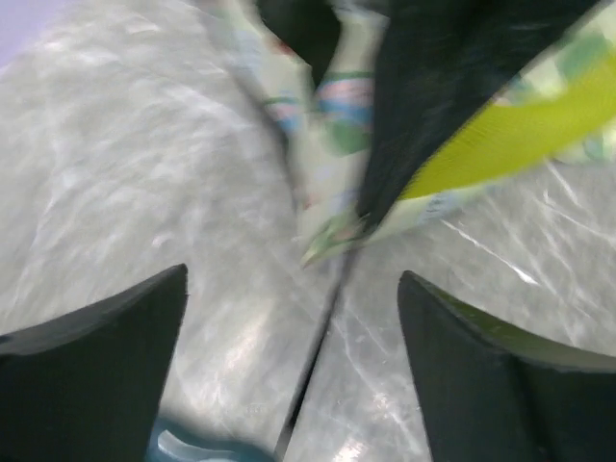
point column 183, row 93 vs the thin pole at column 310, row 367, which is further away
Tell me briefly. Farther: point column 183, row 93
Point column 166, row 82 vs point column 404, row 350: how much deeper into the scene is the first? Use cm. A rough figure will do. Tell me briefly. Something like 6 centimetres.
Is point column 24, row 122 less than 24 centimetres from the camera? no
Find the distance between the thin pole at column 310, row 367 and point column 54, row 268. Use cm. A rough figure will do. Tell me briefly. Close to 27 centimetres.
What's the distance from my viewpoint to point column 54, row 268? Use cm. A rough figure will do. Answer in a sentence. The depth is 37 centimetres.
